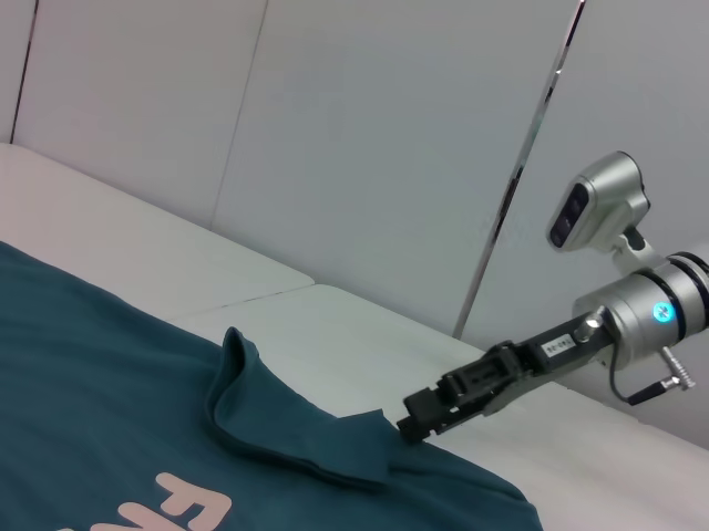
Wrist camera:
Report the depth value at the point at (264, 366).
516 millimetres
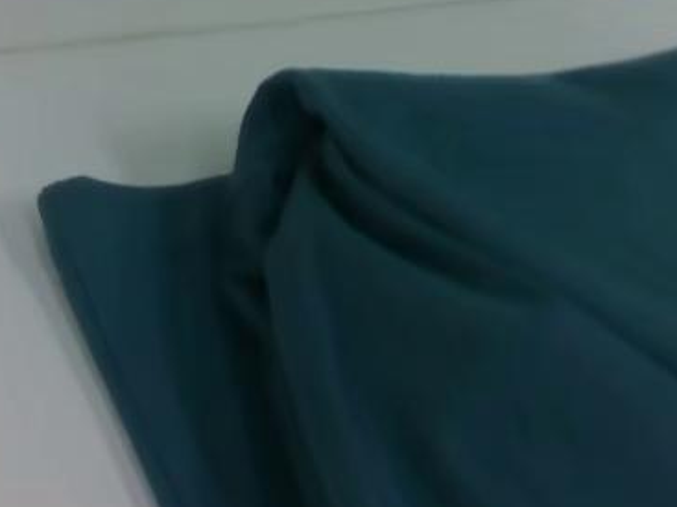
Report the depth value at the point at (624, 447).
261 millimetres
